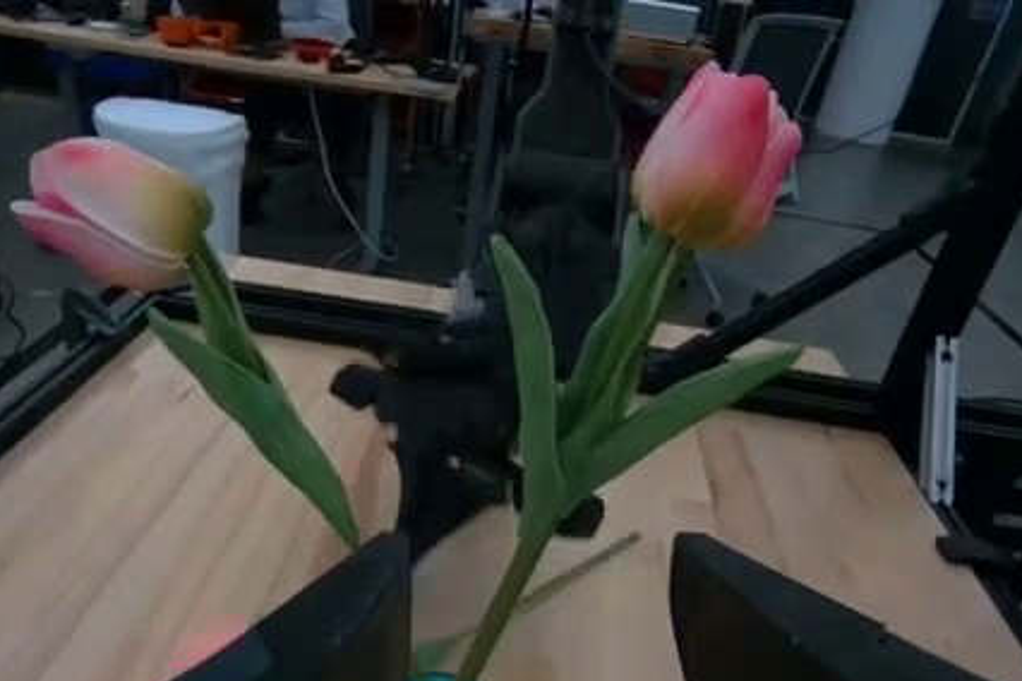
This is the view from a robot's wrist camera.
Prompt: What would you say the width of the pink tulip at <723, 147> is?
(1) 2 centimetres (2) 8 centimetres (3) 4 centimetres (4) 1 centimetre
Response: (3) 4 centimetres

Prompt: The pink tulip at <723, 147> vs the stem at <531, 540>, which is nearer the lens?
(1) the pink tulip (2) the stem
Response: (1) the pink tulip

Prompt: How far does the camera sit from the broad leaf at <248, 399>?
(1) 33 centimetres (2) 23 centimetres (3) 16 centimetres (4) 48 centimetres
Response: (2) 23 centimetres

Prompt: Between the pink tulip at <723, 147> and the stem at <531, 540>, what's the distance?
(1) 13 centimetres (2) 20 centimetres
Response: (1) 13 centimetres

